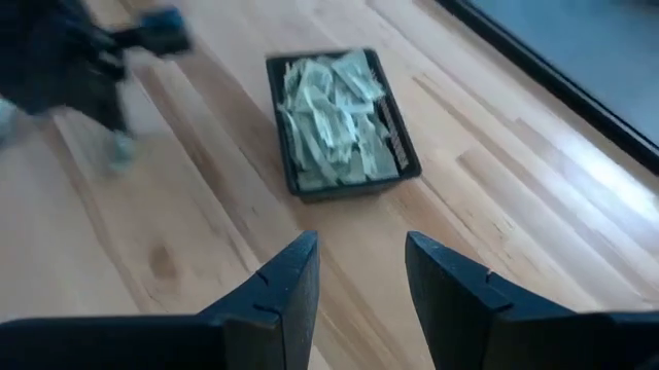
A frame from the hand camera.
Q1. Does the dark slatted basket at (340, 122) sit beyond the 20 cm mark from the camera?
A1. yes

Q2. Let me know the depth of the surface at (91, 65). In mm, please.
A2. 232 mm

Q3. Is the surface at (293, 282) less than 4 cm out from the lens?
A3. no

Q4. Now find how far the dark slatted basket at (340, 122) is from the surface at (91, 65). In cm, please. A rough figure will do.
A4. 19 cm

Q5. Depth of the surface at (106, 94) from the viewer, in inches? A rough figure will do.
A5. 11 in

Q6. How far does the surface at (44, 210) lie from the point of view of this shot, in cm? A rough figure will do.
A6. 29 cm

